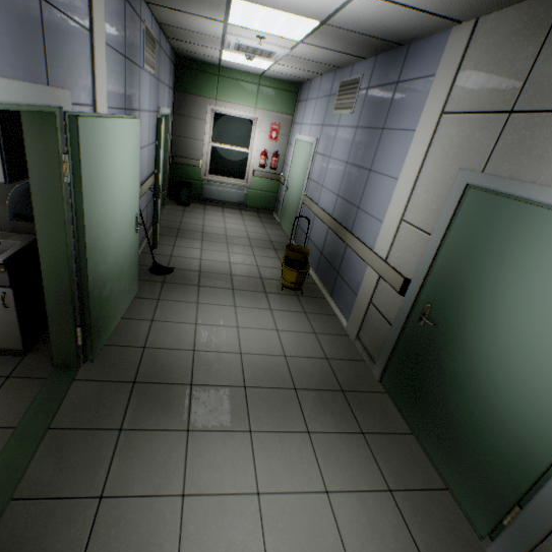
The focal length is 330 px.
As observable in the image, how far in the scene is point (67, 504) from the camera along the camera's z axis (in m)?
1.83

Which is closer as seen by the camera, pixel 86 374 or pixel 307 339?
pixel 86 374

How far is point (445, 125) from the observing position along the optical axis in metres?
3.08

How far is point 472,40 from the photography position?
2.91m

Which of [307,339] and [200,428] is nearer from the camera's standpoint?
[200,428]

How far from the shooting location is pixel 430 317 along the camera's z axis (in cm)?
293

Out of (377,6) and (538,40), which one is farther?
(377,6)

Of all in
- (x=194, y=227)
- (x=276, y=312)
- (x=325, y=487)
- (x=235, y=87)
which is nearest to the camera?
(x=325, y=487)

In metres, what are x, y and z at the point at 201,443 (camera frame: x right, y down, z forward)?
(-0.57, 1.28, 2.40)

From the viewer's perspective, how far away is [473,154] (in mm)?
2731

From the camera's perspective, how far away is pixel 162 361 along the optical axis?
10.2 feet

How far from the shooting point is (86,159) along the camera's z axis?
2.26 meters

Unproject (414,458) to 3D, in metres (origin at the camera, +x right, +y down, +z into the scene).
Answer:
(1.14, 1.53, 2.71)

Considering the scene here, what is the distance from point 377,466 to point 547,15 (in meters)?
3.35

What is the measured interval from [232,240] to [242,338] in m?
3.44

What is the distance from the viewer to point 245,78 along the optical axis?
26.4ft

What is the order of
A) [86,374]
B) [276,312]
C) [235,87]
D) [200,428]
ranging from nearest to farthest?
[200,428]
[86,374]
[276,312]
[235,87]

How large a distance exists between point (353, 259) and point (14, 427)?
154 inches

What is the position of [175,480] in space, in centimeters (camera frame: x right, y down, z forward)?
(-68, 138, 210)

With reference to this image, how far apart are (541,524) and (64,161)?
3612 millimetres

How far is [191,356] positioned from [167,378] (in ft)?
1.30

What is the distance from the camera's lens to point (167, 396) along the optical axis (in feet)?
8.95

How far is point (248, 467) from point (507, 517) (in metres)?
1.67
